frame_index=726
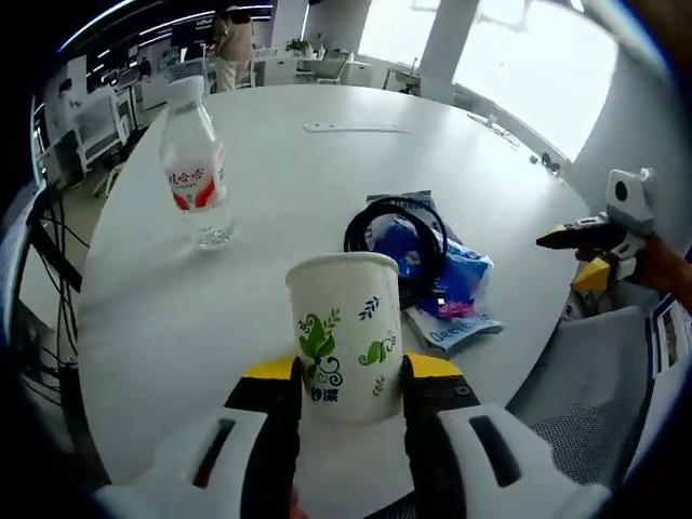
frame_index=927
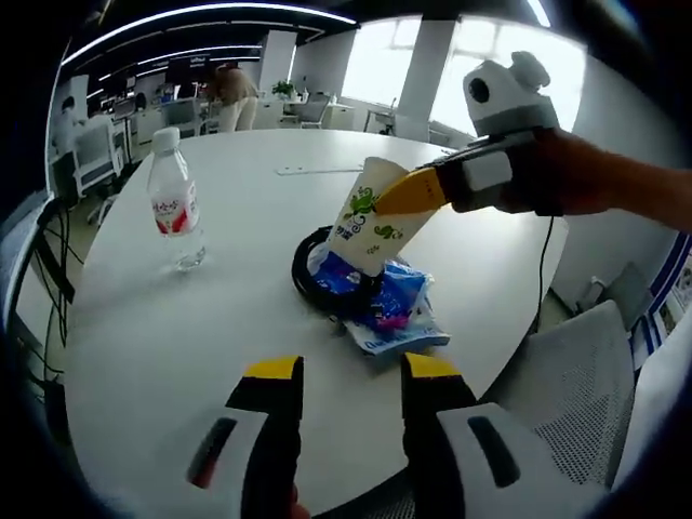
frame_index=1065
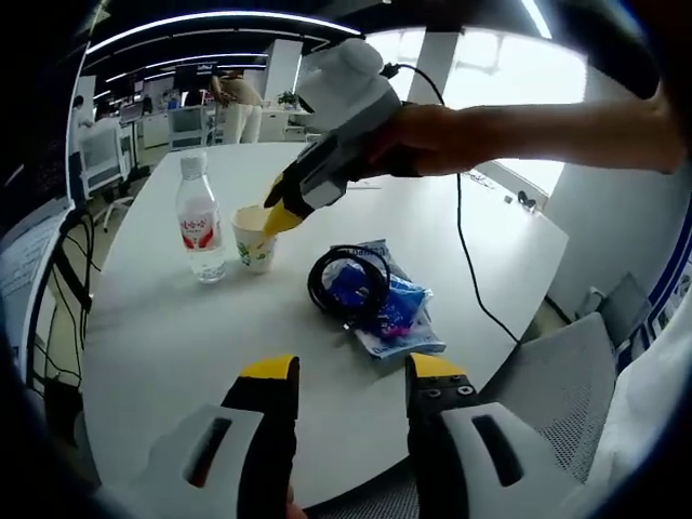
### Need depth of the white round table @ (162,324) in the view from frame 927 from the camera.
About 176 mm.

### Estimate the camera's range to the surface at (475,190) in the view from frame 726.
About 422 mm.

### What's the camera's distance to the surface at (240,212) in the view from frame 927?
About 356 mm.

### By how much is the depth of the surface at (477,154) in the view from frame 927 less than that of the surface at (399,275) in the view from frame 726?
108 mm.

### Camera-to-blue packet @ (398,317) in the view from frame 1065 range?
About 276 mm.

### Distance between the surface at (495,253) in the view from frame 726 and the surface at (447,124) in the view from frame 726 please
About 719 mm.

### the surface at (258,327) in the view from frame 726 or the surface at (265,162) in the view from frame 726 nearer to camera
The surface at (258,327) in the view from frame 726.

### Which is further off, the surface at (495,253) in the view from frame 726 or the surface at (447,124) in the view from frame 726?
The surface at (447,124) in the view from frame 726.

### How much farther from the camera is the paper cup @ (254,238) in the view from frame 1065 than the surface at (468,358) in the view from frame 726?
71 mm.

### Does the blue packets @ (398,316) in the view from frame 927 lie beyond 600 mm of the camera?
No.

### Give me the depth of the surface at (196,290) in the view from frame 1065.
About 259 mm.

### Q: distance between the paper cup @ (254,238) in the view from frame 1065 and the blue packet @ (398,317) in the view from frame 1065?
About 206 mm.

